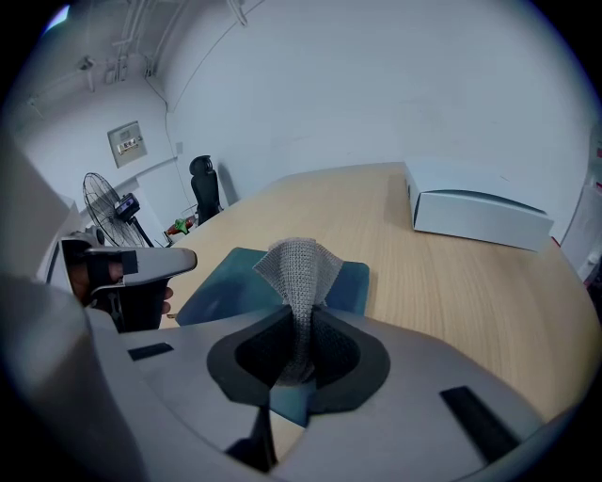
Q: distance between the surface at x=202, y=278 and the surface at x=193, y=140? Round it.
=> Approx. 192cm.
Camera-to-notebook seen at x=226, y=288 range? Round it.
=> Approx. 16cm.
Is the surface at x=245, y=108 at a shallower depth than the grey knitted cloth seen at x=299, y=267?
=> No.
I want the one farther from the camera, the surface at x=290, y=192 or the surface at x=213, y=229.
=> The surface at x=290, y=192.
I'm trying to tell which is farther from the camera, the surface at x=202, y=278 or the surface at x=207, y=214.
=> The surface at x=207, y=214.
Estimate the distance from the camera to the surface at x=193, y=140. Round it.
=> Approx. 125cm.
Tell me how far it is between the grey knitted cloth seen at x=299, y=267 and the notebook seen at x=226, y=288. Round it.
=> Approx. 12cm.
